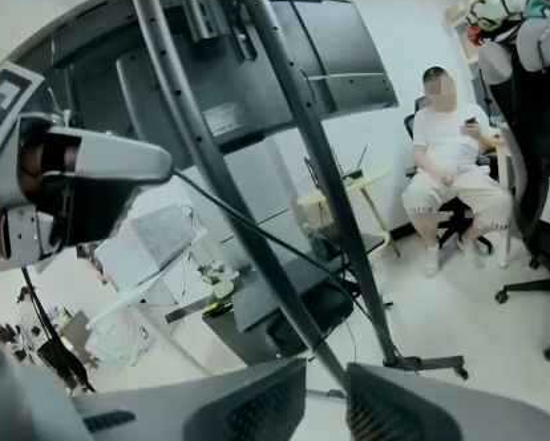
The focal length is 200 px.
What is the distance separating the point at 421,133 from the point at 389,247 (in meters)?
0.944

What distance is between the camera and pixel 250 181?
124.0cm

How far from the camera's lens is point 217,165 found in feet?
1.162

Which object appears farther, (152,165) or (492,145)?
(492,145)

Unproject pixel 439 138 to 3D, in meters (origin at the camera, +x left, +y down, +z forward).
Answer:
(-1.025, -0.597, 1.026)

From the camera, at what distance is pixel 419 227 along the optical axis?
36.27 inches

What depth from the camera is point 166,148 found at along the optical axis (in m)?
0.414

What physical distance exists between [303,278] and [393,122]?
1558 mm

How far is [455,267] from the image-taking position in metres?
0.927

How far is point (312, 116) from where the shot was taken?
1.279 ft

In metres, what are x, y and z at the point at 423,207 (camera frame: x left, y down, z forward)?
(-0.677, -0.085, 0.778)

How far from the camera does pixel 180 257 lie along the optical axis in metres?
1.072

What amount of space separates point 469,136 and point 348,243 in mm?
1173

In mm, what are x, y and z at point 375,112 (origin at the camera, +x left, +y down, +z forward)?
(-735, -890, 1401)

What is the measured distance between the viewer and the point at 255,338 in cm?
95.8

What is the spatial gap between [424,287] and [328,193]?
1.028 m

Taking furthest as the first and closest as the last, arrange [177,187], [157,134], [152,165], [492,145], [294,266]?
[177,187], [492,145], [294,266], [157,134], [152,165]

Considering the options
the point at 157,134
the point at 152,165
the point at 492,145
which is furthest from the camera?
the point at 492,145

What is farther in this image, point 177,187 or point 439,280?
point 177,187

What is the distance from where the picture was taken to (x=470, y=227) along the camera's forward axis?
845 millimetres

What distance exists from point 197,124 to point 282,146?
1254mm

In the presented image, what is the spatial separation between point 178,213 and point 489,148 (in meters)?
1.987

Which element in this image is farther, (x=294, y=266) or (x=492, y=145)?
(x=492, y=145)
